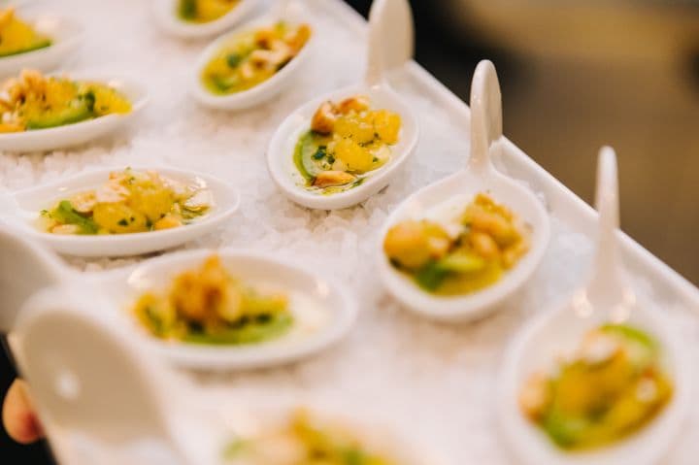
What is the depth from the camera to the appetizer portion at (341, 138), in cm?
69.8
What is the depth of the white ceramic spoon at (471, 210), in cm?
65.7
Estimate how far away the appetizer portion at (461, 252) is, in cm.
63.0
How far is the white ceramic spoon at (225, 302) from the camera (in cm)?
62.7
